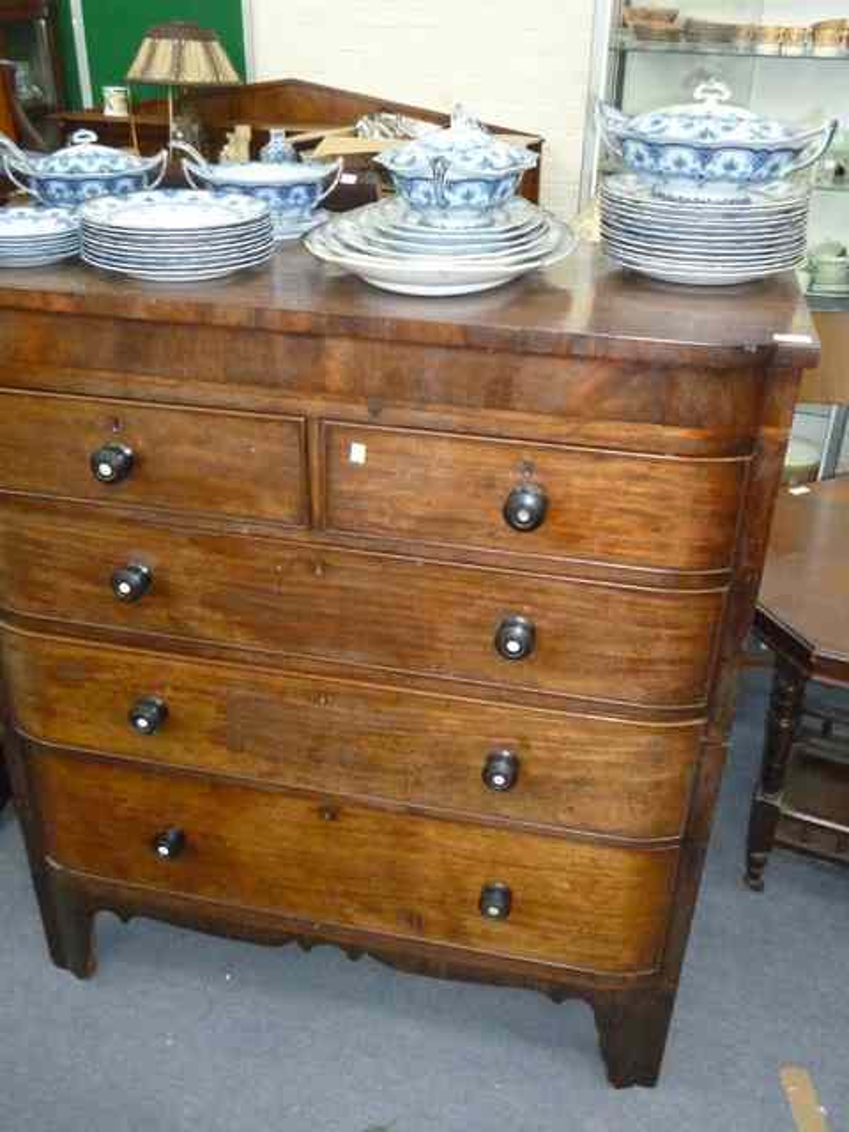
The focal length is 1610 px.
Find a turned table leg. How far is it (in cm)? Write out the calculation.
Pixel: (773, 766)
Edge pixels: (752, 888), (791, 664)
Size in the image = sqrt((791 - 752)^2 + (888 - 664)^2) = 227 px
Actual size ≈ 41.7 cm
Depth = focal length * actual size / size in the image = 1610 * 41.7 / 227 = 295.8 cm
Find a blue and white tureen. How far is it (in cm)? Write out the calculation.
Pixel: (711, 145)
Edge pixels: (605, 140), (825, 151)
Size in the image = sqrt((825 - 605)^2 + (151 - 140)^2) = 220 px
Actual size ≈ 29.1 cm
Depth = focal length * actual size / size in the image = 1610 * 29.1 / 220 = 213.0 cm
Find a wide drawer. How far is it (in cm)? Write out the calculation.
Pixel: (356, 864)
Edge pixels: (38, 805), (664, 922)
Size in the image = sqrt((664 - 38)^2 + (922 - 805)^2) = 637 px
Actual size ≈ 100.4 cm
Depth = focal length * actual size / size in the image = 1610 * 100.4 / 637 = 253.8 cm
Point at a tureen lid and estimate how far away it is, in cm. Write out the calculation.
Pixel: (708, 121)
Edge pixels: (630, 119), (796, 131)
Size in the image = sqrt((796 - 630)^2 + (131 - 119)^2) = 166 px
Actual size ≈ 22.3 cm
Depth = focal length * actual size / size in the image = 1610 * 22.3 / 166 = 216.3 cm
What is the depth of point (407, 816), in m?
2.47
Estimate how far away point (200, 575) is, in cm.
234.1
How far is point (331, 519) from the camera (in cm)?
224.0
